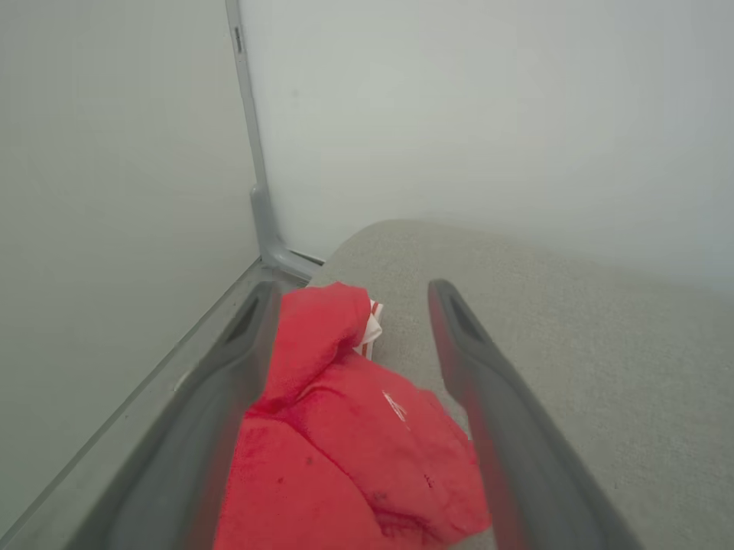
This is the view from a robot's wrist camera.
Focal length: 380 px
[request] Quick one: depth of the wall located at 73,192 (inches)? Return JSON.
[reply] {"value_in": 16.7}
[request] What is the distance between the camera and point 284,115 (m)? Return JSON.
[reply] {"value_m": 0.673}
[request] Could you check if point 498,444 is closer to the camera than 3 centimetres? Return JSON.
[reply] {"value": false}
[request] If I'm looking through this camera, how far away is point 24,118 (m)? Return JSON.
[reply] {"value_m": 0.355}
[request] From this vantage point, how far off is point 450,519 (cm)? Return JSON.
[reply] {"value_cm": 20.8}
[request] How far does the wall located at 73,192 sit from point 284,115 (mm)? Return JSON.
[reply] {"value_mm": 372}
